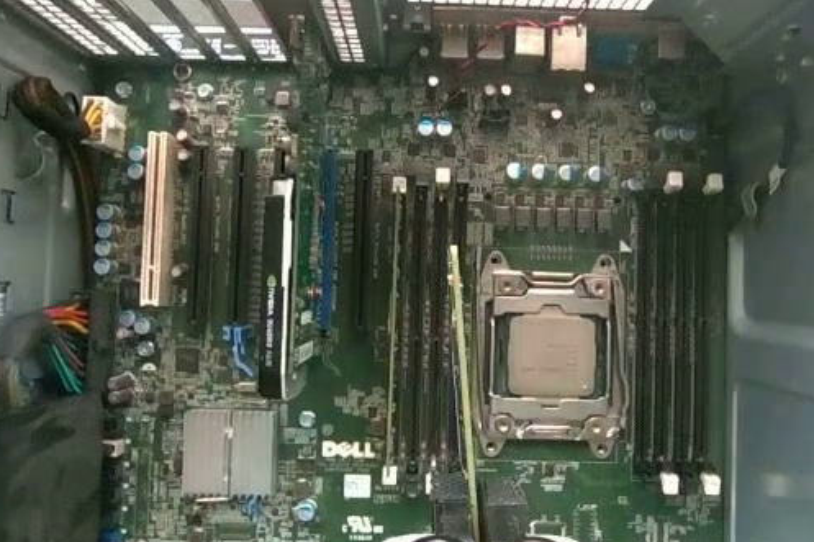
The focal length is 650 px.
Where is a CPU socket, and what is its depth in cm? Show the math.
Location: (551, 328)
Edges: (549, 438), (551, 271)
Size in pixels = sqrt((551 - 549)**2 + (438 - 271)**2) = 167 px
Physical size ~ 8.3 cm
Depth = focal length * physical size / size in pixels = 650 * 8.3 / 167 = 32.3 cm
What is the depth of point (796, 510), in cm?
27.0
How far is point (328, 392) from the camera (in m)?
0.328
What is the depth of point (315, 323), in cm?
30.4
